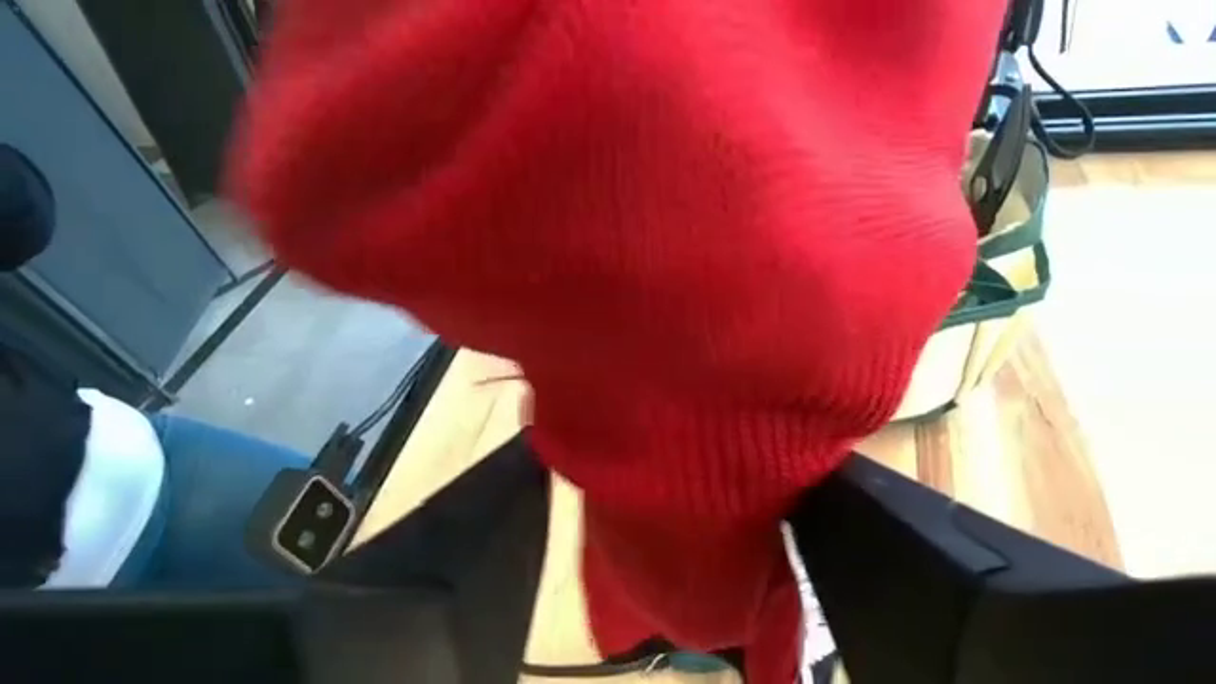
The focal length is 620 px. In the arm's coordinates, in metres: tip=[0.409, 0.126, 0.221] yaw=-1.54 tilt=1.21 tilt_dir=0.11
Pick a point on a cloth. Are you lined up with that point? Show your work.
Cloth: pixel (646, 247)
Where the gripper would land, going straight down: below the picture
Error right in the picture ≈ 0.003 m
Error up in the picture ≈ -0.015 m, after correcting for the viewing angle (in raw pixels, the point is above the landing spot)
Picture right, in the arm's axes = (cos(yaw), sin(yaw)) = (cos(-1.54), sin(-1.54)) = (0.031, -1.000)
Picture up, in the arm's axes = (-sin(yaw), cos(yaw)) = (1.000, 0.031)
Move = error right × picture right + error up × picture up = 0.003 × (0.031, -1.000) + (-0.015) × (1.000, 0.031) = (-0.015, -0.003) m
Target = tip + move = (0.409, 0.126) + (-0.015, -0.003) = (0.394, 0.123) m
Distance to move = √((-0.015)² + (-0.003)²) = 0.015 m
Lined up (within 0.02 m)? 0.015 < 0.02, so yes
